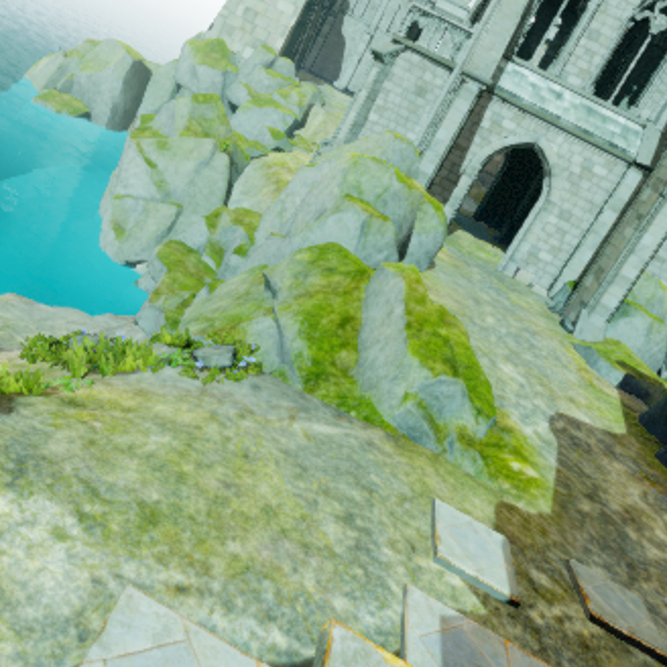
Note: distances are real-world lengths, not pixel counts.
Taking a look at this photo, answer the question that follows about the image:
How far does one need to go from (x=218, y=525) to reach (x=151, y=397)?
231 centimetres

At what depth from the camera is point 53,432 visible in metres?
6.70

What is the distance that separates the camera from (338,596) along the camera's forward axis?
6.66 meters

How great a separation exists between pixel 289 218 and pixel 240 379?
33.4 ft

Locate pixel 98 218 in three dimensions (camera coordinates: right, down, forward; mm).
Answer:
(-11536, -5676, 30668)

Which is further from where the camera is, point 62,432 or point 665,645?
point 665,645

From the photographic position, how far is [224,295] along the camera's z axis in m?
15.2

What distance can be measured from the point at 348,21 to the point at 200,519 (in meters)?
58.0

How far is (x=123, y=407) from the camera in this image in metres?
7.88

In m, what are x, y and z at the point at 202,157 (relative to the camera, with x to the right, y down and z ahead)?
(-5.95, -7.98, 28.11)

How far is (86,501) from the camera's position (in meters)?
5.98

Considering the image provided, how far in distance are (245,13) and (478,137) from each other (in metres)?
28.9

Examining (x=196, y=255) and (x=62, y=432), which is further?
(x=196, y=255)

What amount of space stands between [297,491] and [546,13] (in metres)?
31.9

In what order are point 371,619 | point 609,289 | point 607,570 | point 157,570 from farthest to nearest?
point 609,289 > point 607,570 > point 371,619 > point 157,570

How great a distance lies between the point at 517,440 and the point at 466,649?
20.1 ft

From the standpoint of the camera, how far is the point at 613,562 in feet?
34.1

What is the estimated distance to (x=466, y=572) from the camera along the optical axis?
7839mm

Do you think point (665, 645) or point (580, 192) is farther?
point (580, 192)

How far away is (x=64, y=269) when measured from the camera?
88.3 feet

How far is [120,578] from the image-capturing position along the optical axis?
5.56 m

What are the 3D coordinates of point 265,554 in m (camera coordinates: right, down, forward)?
(-0.67, 2.00, 6.61)

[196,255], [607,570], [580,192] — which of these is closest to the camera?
[607,570]
